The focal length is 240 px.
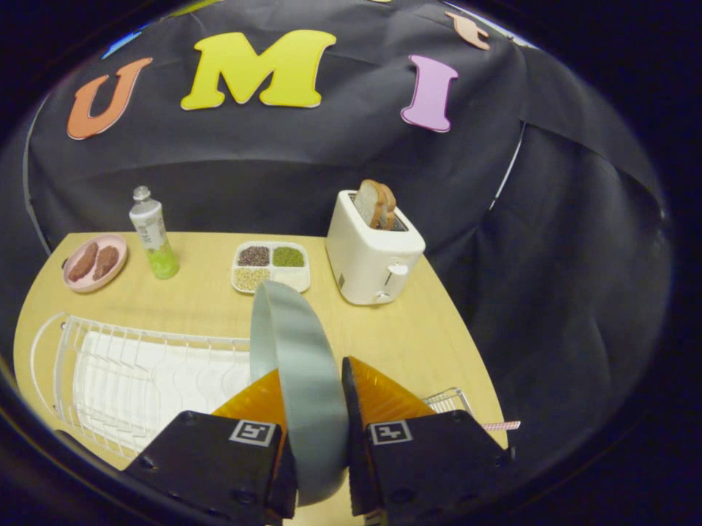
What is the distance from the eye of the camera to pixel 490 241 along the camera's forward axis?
0.776 metres

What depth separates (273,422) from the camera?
6.8 cm

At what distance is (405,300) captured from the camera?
19.28 inches

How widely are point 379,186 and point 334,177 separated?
8.13 inches

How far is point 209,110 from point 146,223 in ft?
1.033

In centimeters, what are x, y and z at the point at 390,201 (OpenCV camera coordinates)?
(6.5, -11.4, 37.0)

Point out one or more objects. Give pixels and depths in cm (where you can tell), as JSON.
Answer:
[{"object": "white wire dish rack", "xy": [145, 372]}, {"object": "green bottle", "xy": [153, 234], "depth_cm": 30.2}, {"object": "pink dish", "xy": [95, 263]}, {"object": "pink spoon handle", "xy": [502, 426]}, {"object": "grey-green plate", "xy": [298, 365]}, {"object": "wooden table", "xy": [423, 336], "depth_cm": 41.5}]

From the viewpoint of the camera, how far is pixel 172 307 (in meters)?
0.327

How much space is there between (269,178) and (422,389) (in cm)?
58.8

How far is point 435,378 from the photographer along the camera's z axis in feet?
1.106

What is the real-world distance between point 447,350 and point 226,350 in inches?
15.41

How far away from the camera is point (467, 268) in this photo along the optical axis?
0.876 meters

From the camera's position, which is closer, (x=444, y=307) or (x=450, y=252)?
(x=444, y=307)

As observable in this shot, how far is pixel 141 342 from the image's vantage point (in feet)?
0.799

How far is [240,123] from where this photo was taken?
382 mm

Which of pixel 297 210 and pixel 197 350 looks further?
pixel 297 210

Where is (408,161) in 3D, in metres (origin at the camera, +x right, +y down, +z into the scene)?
(0.154, -0.299, 0.545)

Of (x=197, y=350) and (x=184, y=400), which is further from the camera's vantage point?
(x=197, y=350)
